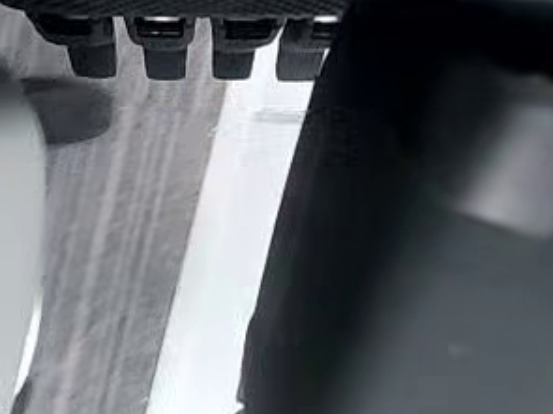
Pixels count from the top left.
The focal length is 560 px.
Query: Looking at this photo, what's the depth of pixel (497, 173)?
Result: The range from the camera to pixel (497, 173) is 4.8 centimeters.
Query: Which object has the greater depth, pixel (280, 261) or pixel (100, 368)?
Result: Of the pair pixel (280, 261) and pixel (100, 368), the one farther out is pixel (100, 368).
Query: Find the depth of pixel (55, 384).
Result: Pixel (55, 384) lies at roughly 61.9 centimeters from the camera.
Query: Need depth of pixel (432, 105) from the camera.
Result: In this image, the depth of pixel (432, 105) is roughly 4.9 centimeters.
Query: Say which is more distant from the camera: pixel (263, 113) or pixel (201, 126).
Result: Looking at pixel (263, 113) and pixel (201, 126), the one further back is pixel (201, 126).
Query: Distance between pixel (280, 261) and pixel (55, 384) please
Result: Going straight from pixel (280, 261) to pixel (55, 384) covers 63.2 centimeters.
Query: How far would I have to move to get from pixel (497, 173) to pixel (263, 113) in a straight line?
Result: Taking depth into account, pixel (497, 173) and pixel (263, 113) are 47.6 centimeters apart.
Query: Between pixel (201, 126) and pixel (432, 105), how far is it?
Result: From pixel (432, 105) to pixel (201, 126) it is 60.2 centimeters.
